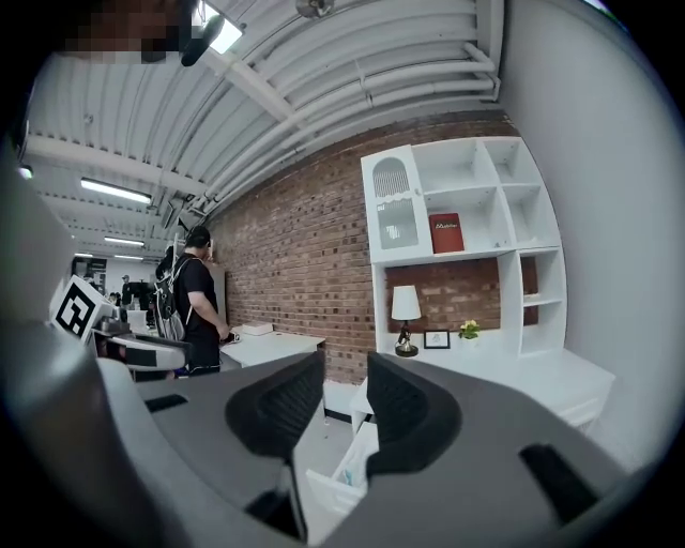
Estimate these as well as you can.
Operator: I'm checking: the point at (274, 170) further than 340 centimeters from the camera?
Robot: no
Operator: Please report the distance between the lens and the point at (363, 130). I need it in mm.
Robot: approx. 1246 millimeters
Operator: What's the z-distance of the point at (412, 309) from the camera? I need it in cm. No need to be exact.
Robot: approx. 80 centimeters
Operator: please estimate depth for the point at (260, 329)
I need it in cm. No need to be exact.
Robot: approx. 141 centimeters
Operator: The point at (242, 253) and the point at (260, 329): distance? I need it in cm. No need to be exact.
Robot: approx. 109 centimeters
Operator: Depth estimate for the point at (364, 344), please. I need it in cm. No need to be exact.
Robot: approx. 115 centimeters
